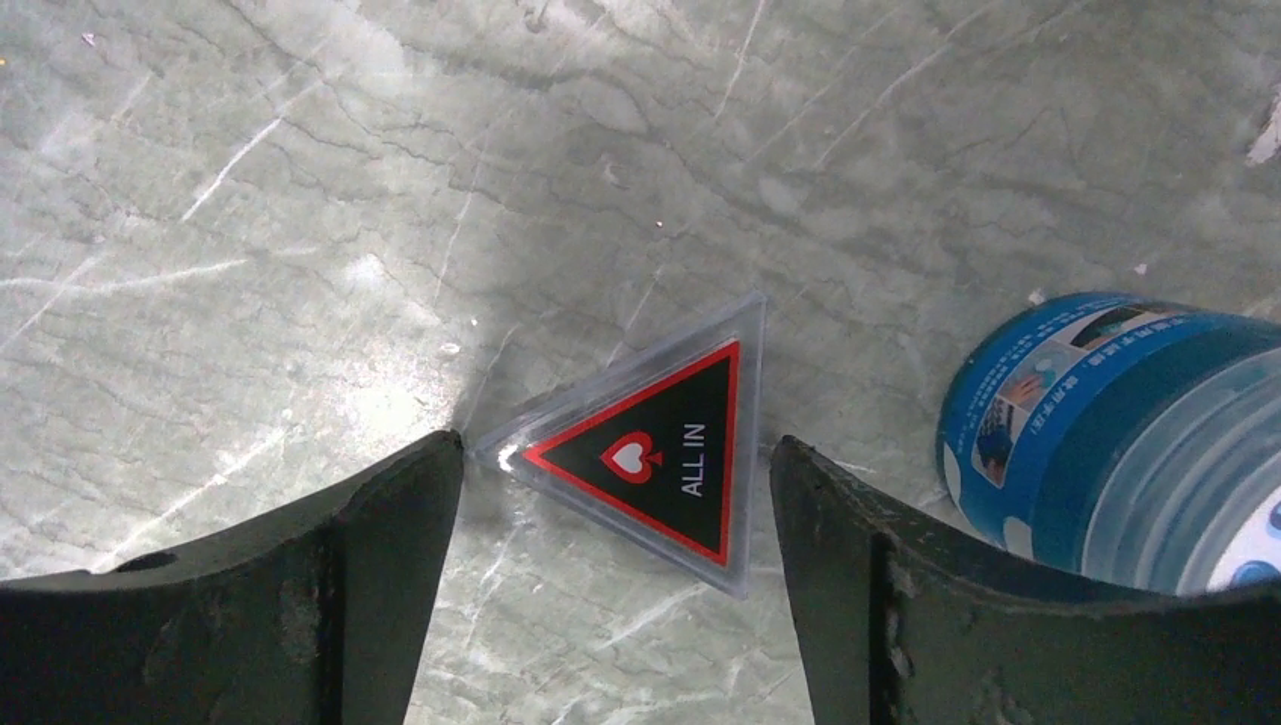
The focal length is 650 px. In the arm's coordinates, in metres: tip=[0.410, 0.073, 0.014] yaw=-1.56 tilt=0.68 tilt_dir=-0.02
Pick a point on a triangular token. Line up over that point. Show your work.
Triangular token: at (633, 446)
Spot straight below the gripper: (612, 443)
Gap right in the image ~ 0.005 m
Gap up in the image ~ 0.001 m
Image right, in the arm's axes = (cos(yaw), sin(yaw)) = (cos(-1.56), sin(-1.56)) = (0.011, -1.000)
Image up, in the arm's axes = (-sin(yaw), cos(yaw)) = (1.000, 0.011)
Move = gap right * image right + gap up * image up = 0.005 * (0.011, -1.000) + 0.001 * (1.000, 0.011) = (0.001, -0.005) m
Goal = tip + move = (0.410, 0.073) + (0.001, -0.005) = (0.411, 0.068) m
Distance to move = sqrt(0.001**2 + (-0.005)**2) = 0.005 m
Lined up before the move (within 0.02 m)? 0.005 < 0.02, so yes
